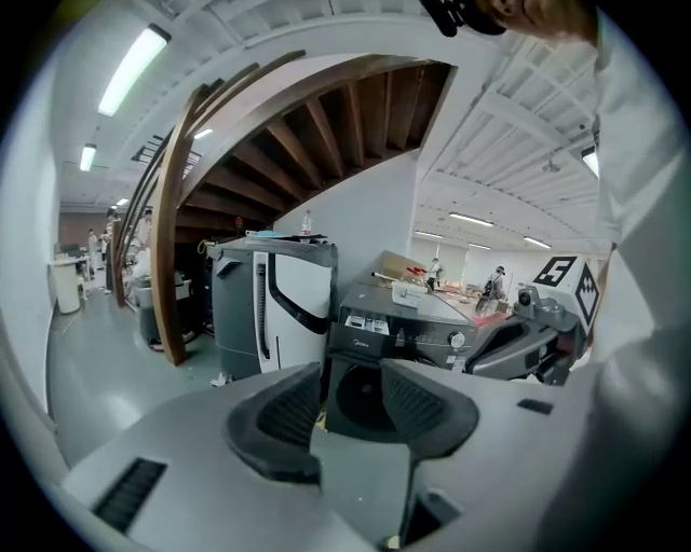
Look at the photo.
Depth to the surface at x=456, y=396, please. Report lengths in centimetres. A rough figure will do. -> 5 centimetres
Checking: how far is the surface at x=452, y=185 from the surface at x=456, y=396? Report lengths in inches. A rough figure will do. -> 127 inches
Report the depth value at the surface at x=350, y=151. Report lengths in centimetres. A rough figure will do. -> 140 centimetres
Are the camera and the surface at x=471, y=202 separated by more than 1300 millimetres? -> Yep
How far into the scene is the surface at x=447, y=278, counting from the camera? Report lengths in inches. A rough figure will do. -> 213 inches
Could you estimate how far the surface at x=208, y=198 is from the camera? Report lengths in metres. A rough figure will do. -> 1.05 metres
